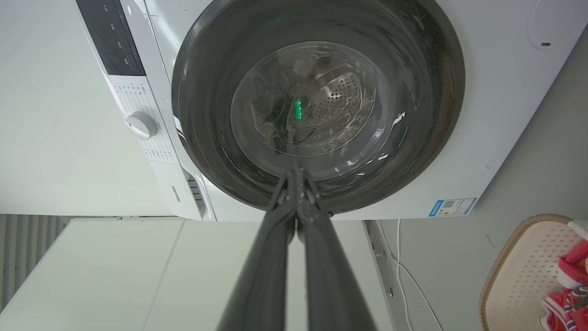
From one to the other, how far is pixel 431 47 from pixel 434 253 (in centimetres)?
76.8

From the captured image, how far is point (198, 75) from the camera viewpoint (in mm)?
328

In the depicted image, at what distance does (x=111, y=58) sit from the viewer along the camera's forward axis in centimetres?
39.2

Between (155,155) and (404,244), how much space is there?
1063mm

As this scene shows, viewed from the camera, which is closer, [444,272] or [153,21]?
[153,21]

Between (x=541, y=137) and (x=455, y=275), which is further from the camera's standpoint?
(x=455, y=275)

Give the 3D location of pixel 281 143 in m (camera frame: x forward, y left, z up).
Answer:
(0.488, 0.022, 0.042)

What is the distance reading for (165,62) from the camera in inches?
14.61

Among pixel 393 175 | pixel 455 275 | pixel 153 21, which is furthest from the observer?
pixel 455 275

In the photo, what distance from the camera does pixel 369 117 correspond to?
0.432 m

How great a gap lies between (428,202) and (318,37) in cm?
49.8

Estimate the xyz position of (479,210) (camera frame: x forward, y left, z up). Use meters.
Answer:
(0.604, -0.517, -0.131)

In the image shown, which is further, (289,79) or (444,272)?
(444,272)

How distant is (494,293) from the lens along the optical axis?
16.29 inches

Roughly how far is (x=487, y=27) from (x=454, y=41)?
0.077 meters

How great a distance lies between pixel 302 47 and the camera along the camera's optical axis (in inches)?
13.02

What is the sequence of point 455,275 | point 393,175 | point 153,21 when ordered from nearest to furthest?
point 153,21
point 393,175
point 455,275

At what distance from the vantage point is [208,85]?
0.343 meters

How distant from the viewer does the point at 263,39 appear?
0.309 m

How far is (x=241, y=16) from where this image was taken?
280 mm

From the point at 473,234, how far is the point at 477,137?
32.5 cm

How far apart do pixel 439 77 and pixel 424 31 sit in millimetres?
76

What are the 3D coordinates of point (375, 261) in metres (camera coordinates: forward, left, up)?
(1.369, -0.513, -0.603)
